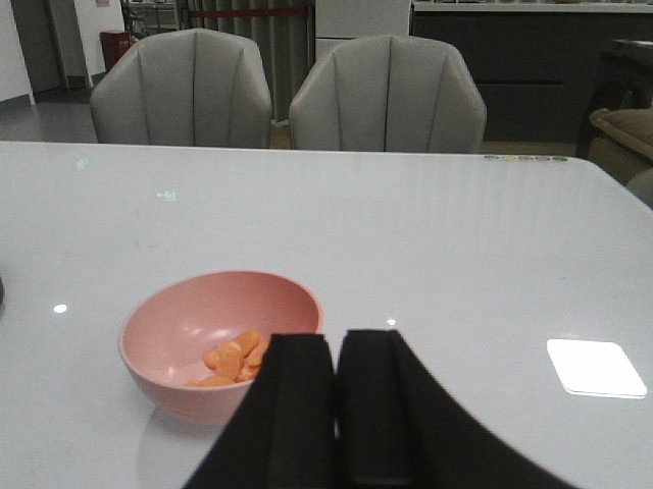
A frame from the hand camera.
(1) Distance of the surface at (411, 231) relative to the surface at (107, 162) (centimeters)? No need to be exact. Answer in JSON.
Solution: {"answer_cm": 54}
(2) Distance of the surface at (94, 377) relative to the surface at (74, 430) (centimeters)? No need to be exact. Answer in JSON.
Solution: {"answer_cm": 5}
(3) Distance of the surface at (373, 145) relative to the surface at (543, 412) (centimeters)? No need to be exact. Answer in JSON.
Solution: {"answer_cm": 105}
(4) Let me know the depth of the surface at (94, 377). Give it in centimeters. No need to be exact. Answer in JSON.
Solution: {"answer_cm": 38}
(5) Is the distance from the camera to the surface at (74, 430) smaller than the distance from the camera to the surface at (411, 231)? Answer in JSON.
Solution: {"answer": true}
